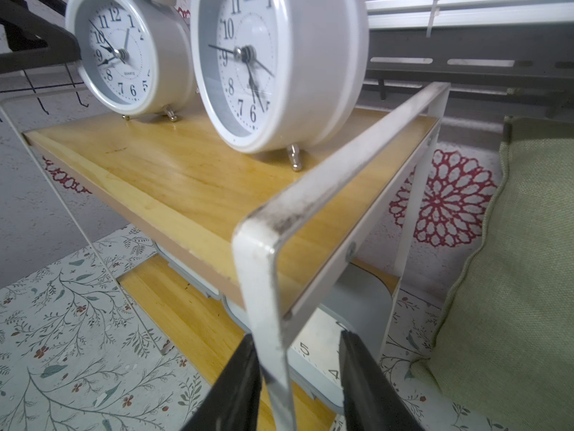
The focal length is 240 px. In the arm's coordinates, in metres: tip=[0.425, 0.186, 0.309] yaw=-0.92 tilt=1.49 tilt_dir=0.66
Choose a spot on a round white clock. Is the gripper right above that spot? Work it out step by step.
Round white clock: pixel (280, 54)
Going straight down, the gripper lands at: (302, 348)
Gap right in the image ≈ -0.005 m
Gap up in the image ≈ 0.046 m
Image right, in the arm's axes = (cos(yaw), sin(yaw)) = (cos(-0.92), sin(-0.92)) = (0.606, -0.796)
Image up, in the arm's axes = (-sin(yaw), cos(yaw)) = (0.796, 0.606)
Move = gap right × image right + gap up × image up = -0.005 × (0.606, -0.796) + 0.046 × (0.796, 0.606) = (0.034, 0.032) m
Goal = tip + move = (0.425, 0.186) + (0.034, 0.032) = (0.459, 0.218) m
Distance to move = √(0.034² + 0.032²) = 0.047 m
Lined up (within 0.02 m)? 0.047 ≥ 0.02, so no
